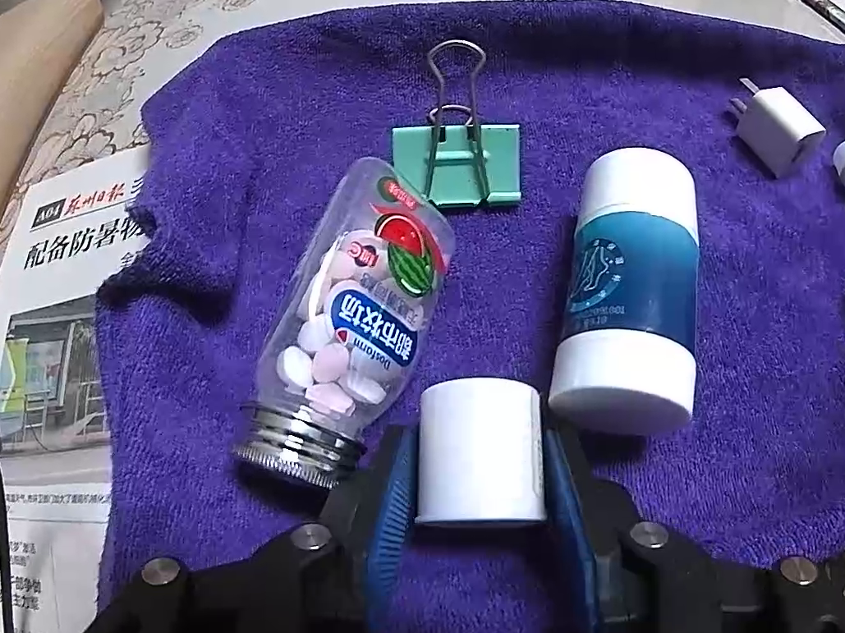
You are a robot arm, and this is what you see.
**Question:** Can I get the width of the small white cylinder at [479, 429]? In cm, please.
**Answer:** 2.6

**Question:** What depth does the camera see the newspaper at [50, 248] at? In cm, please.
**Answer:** 15.6

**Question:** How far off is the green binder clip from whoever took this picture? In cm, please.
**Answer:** 15.6

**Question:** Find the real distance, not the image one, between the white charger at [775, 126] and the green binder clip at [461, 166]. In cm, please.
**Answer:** 12.8

